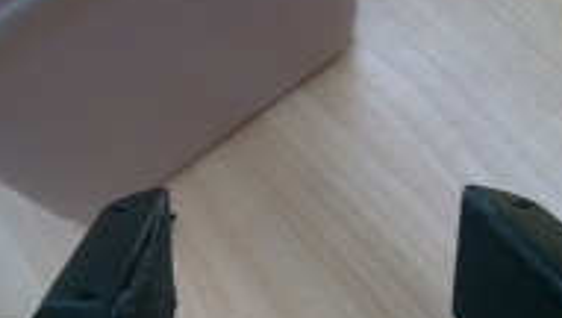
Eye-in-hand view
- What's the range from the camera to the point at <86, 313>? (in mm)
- 70mm, roughly.
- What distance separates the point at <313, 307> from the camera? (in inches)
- Estimated at 9.2in.
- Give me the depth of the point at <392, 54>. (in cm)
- About 26.6cm from the camera.
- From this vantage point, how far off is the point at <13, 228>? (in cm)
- Around 25.9cm.
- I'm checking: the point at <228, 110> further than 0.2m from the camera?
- yes
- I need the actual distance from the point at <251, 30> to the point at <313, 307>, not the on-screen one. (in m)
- approx 0.102m
